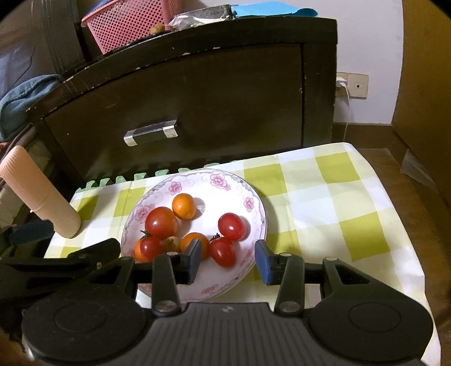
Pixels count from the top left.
<question>Can you estimate how far the small red tomato at pixel (221, 249) is from the metal handle at pixel (162, 130)? Use mm.</question>
<answer>185mm</answer>
<question>I'd like to know the width of the small red tomato at pixel (221, 249). Use mm.</question>
<answer>25mm</answer>
